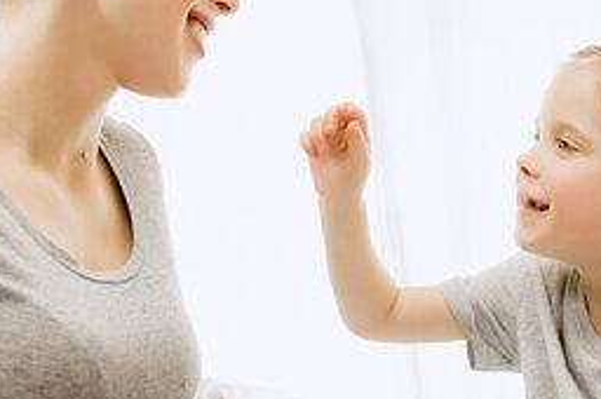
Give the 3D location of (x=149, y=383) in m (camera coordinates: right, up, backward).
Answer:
(-0.13, -0.15, -0.96)

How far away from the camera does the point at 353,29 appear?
2.45 meters

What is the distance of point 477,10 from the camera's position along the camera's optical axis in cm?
222

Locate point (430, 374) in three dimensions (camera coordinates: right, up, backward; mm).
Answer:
(256, -343, -2245)

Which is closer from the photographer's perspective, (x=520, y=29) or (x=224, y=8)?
(x=224, y=8)

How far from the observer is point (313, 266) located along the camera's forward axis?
93.9 inches

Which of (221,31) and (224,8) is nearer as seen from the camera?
(224,8)

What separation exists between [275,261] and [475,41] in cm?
60

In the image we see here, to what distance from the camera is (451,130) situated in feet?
7.30

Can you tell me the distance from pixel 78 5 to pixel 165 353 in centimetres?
34

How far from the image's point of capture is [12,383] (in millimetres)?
859

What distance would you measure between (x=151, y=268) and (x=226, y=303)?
1312 mm

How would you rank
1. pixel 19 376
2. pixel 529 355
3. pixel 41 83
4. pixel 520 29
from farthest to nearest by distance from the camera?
1. pixel 520 29
2. pixel 529 355
3. pixel 41 83
4. pixel 19 376

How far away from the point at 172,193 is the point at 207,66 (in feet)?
0.90

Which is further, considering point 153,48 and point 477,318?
point 477,318

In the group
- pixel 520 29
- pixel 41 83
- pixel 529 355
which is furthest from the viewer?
pixel 520 29

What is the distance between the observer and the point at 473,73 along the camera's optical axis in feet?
7.27

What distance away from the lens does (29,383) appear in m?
0.87

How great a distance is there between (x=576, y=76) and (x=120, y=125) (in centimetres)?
53

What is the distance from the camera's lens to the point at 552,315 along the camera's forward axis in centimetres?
133

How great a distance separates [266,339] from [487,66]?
0.71 meters

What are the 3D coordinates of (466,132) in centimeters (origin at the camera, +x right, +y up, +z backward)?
(32, 13, -221)

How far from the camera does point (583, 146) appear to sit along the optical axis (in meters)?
1.31
